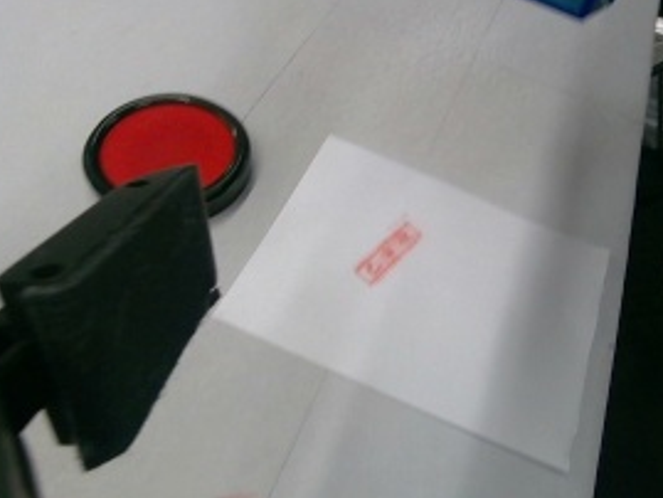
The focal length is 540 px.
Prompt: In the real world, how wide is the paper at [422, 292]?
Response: 146 mm

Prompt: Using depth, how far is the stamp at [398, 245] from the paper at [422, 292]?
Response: 25 mm

